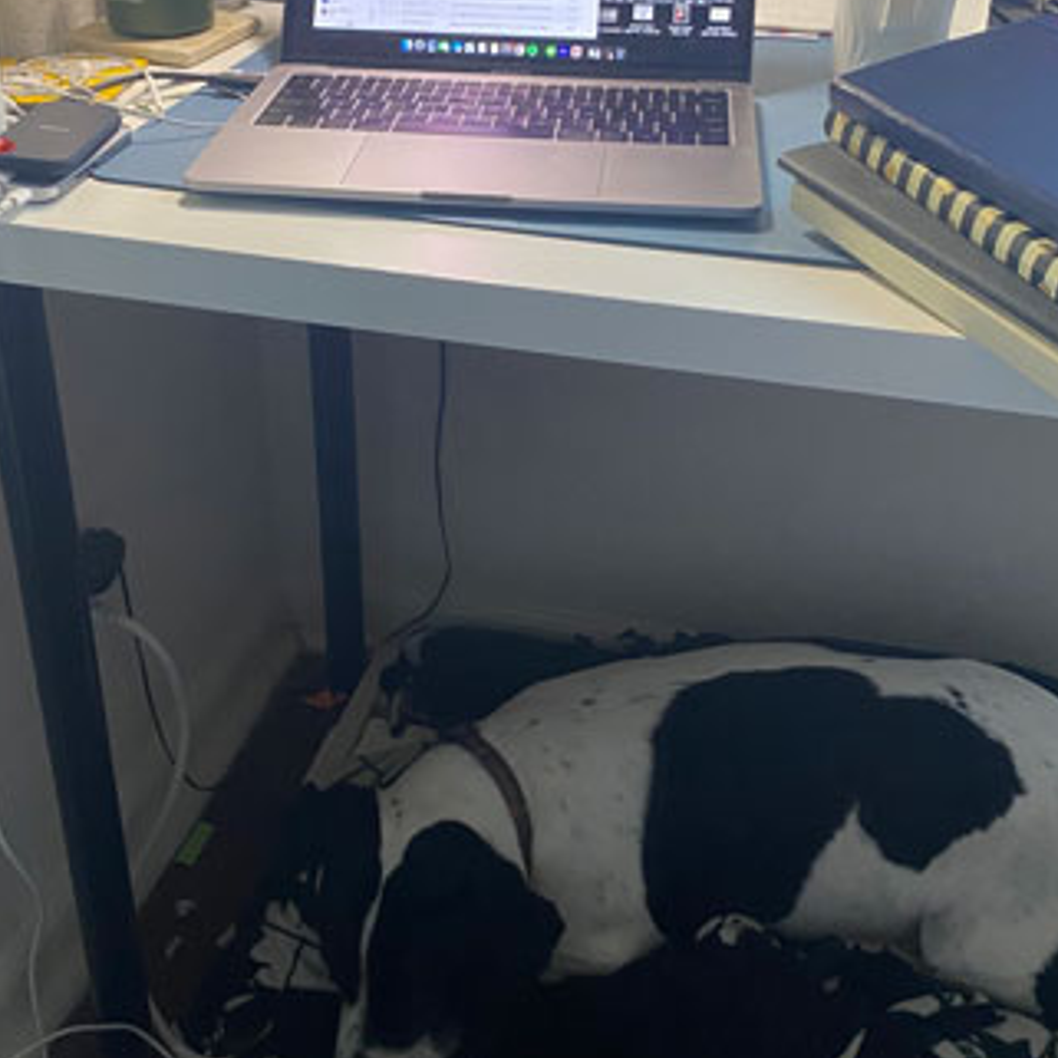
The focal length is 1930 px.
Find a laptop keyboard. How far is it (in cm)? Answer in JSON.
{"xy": [502, 110], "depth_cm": 111.6}
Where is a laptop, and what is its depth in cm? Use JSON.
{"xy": [515, 1], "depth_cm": 117.7}
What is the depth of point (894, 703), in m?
1.326
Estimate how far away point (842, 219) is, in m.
0.980
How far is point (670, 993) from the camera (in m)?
1.289
